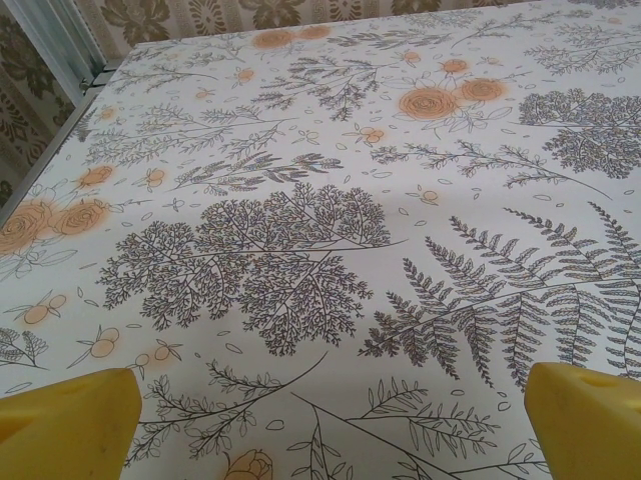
Measured from the camera, the farther of the point at (405, 306) and the point at (619, 402) is the point at (405, 306).
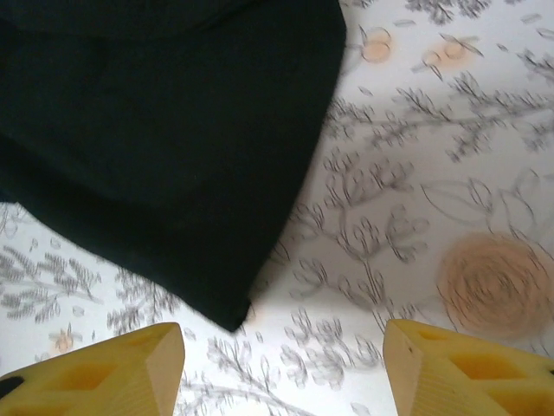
Measured from the camera, the farther of the point at (499, 161) and the point at (486, 347) is the point at (499, 161).
